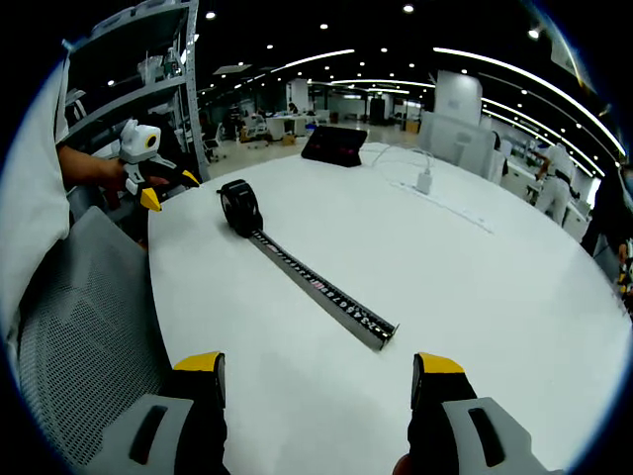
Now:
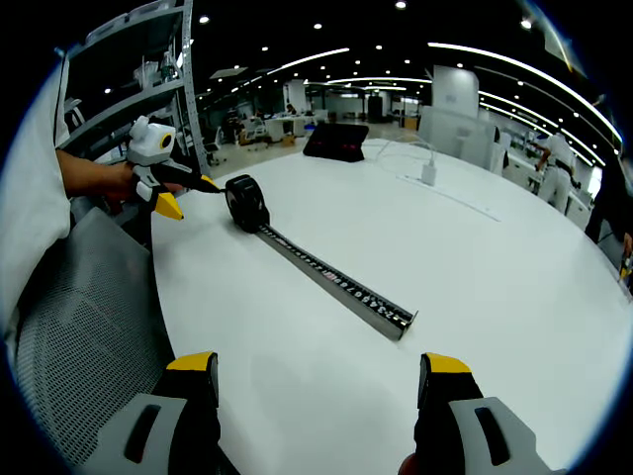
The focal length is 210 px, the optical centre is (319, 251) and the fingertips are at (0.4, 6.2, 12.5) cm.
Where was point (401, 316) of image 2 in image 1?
[383, 327]
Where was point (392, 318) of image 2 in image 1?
[374, 329]
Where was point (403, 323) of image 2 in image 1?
[384, 334]
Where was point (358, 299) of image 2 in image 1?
[343, 309]
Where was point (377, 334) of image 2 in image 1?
[360, 344]
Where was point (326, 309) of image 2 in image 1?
[313, 317]
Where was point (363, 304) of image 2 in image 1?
[347, 314]
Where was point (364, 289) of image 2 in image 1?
[349, 299]
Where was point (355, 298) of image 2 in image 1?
[340, 308]
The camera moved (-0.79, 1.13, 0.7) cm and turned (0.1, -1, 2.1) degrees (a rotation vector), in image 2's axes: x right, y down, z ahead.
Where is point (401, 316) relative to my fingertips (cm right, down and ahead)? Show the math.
In image 1: (383, 327)
Lens distortion: too large to triangulate
Estimated depth ~ 17.8 cm
Right of the camera ~ 7.7 cm
Down from the camera ~ 6.0 cm
Offset = (right, down, depth) - fingertips = (7.7, 6.0, 17.8) - (0.4, 6.2, 12.5) = (7.3, -0.2, 5.3) cm
Between the fingers? no
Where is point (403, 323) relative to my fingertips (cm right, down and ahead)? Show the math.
In image 1: (384, 334)
Lens distortion: too large to triangulate
Estimated depth ~ 17.2 cm
Right of the camera ~ 7.6 cm
Down from the camera ~ 6.5 cm
Offset = (right, down, depth) - fingertips = (7.6, 6.5, 17.2) - (0.4, 6.2, 12.5) = (7.2, 0.3, 4.7) cm
Between the fingers? no
